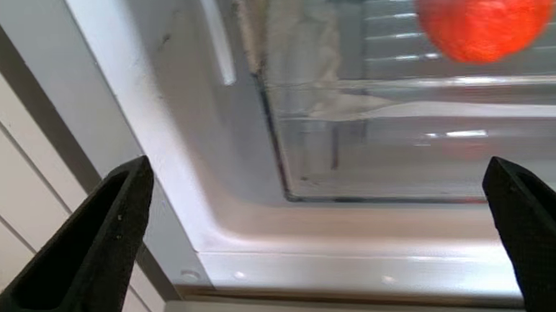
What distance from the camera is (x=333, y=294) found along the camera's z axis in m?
0.272

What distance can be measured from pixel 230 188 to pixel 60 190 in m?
0.099

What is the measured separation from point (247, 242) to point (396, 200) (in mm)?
83

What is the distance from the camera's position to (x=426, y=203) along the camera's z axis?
25.0 centimetres

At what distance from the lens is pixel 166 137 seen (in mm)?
197

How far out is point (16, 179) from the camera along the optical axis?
25.1cm

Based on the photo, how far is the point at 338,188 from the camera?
26.1 centimetres

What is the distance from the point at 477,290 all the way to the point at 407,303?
3.9 centimetres

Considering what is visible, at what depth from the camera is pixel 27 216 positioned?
0.277m

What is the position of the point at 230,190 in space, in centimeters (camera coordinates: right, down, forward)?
(-2.4, 1.8, 23.9)

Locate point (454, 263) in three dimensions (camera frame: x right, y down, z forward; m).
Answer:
(0.093, 0.056, 0.244)

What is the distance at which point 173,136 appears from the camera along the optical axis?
198 millimetres

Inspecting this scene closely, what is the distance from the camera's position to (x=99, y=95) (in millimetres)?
175

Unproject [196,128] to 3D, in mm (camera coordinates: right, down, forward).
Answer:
(-35, -12, 207)

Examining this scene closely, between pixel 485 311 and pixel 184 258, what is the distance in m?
0.172

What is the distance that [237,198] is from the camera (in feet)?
0.802
